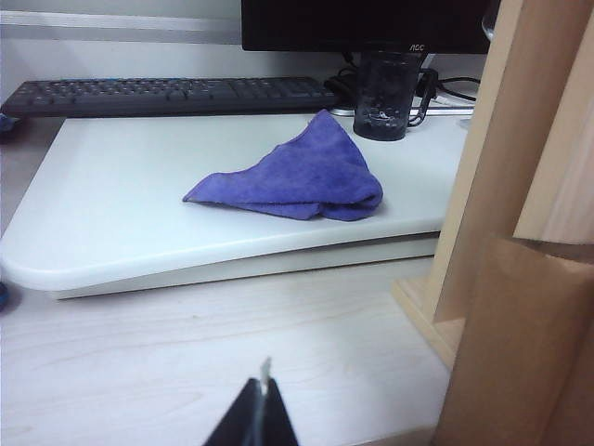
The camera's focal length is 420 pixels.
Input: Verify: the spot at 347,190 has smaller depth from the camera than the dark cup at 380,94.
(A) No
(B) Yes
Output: (B) Yes
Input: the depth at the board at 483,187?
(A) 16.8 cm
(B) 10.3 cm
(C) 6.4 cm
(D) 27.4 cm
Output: (D) 27.4 cm
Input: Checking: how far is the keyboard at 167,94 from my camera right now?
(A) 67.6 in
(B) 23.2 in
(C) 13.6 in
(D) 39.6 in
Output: (B) 23.2 in
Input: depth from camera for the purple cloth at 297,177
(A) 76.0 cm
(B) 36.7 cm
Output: (B) 36.7 cm
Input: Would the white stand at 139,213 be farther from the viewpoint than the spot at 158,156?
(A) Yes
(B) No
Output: (B) No
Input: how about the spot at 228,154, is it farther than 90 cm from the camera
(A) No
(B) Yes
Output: (A) No
